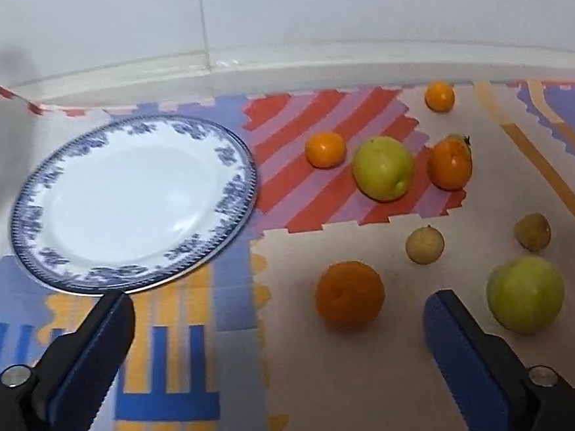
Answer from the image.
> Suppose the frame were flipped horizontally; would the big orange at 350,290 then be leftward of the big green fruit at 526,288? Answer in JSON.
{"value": "no"}
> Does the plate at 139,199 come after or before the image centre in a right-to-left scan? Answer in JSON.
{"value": "after"}
